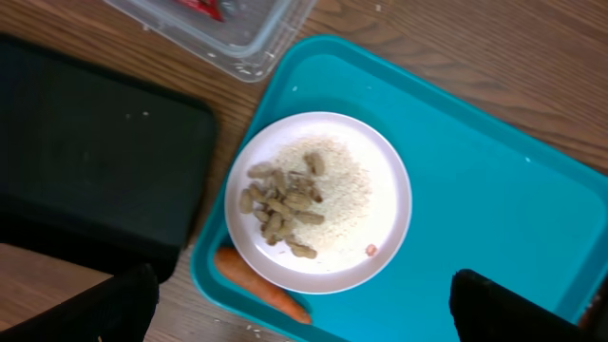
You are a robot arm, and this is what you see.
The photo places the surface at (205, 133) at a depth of 0.316 metres.
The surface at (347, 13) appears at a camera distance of 0.309 metres.
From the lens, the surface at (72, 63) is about 0.305 metres away.
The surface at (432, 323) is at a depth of 0.348 metres.
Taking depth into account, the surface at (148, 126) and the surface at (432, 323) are 0.377 metres apart.
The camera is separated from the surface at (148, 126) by 0.313 metres.
